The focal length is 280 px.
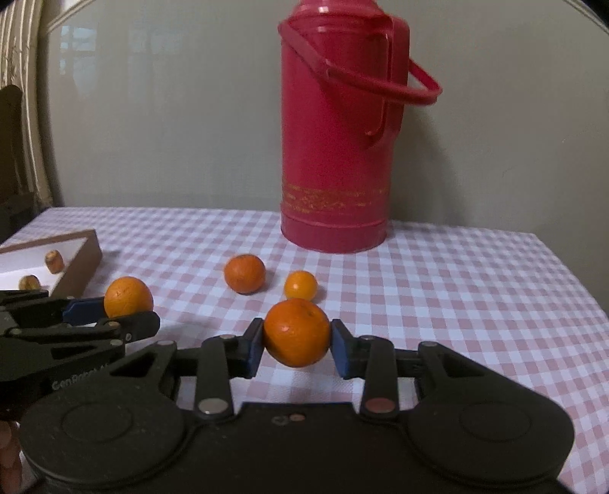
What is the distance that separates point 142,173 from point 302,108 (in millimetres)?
407

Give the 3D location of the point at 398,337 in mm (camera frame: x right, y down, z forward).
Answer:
(88, 70, 231)

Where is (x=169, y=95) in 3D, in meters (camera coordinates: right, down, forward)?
(-0.240, -0.304, 0.430)

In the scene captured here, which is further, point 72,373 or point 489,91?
point 489,91

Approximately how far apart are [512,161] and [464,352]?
1.271ft

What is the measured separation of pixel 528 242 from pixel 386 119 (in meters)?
0.366

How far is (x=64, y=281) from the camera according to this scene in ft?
0.755

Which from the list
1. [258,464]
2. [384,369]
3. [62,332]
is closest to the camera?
[258,464]

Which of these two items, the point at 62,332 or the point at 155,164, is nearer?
the point at 62,332

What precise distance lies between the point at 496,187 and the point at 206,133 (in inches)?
21.07

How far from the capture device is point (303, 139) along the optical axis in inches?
12.11

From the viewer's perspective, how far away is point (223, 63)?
39.1 centimetres

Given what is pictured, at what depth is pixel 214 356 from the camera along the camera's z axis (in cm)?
8.1

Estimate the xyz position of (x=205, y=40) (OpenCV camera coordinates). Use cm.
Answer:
(-16.2, -38.0, 36.9)

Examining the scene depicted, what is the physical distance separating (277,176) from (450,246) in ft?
1.002

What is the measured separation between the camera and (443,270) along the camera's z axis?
31.9 centimetres

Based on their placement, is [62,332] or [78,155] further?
[78,155]

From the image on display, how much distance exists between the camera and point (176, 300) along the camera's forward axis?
10.69 inches

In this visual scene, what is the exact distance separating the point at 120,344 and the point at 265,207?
0.420 m

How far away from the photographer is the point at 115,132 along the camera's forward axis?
18.88 inches

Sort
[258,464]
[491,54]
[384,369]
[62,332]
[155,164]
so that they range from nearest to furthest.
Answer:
1. [258,464]
2. [384,369]
3. [62,332]
4. [491,54]
5. [155,164]

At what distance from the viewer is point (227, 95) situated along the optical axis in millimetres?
419

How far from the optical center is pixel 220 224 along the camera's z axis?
434 millimetres
